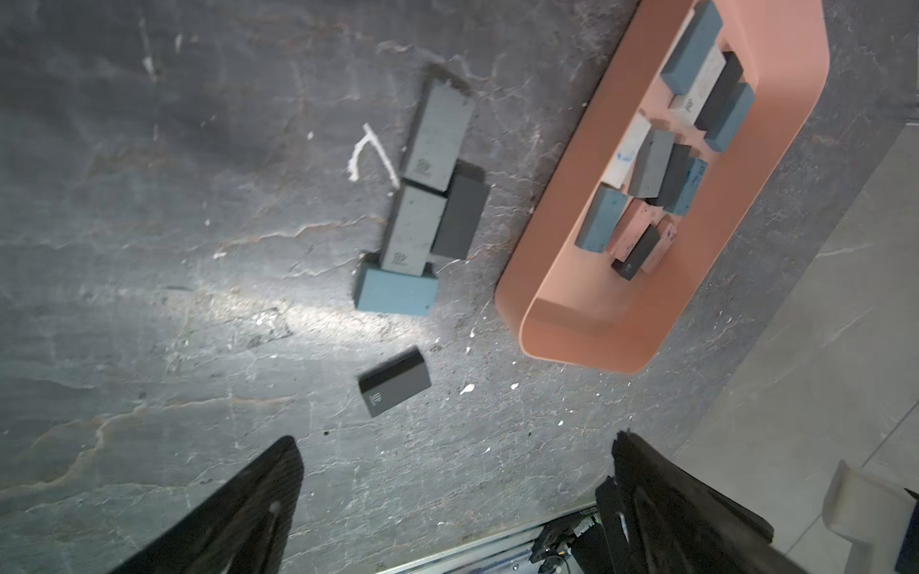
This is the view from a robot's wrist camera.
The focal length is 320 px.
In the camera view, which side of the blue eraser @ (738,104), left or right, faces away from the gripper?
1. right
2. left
1. right
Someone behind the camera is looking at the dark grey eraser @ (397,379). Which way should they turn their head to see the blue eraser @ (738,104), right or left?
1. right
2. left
1. right
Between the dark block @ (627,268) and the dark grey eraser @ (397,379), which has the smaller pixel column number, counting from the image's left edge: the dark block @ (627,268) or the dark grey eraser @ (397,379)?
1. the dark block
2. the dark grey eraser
2. the dark grey eraser
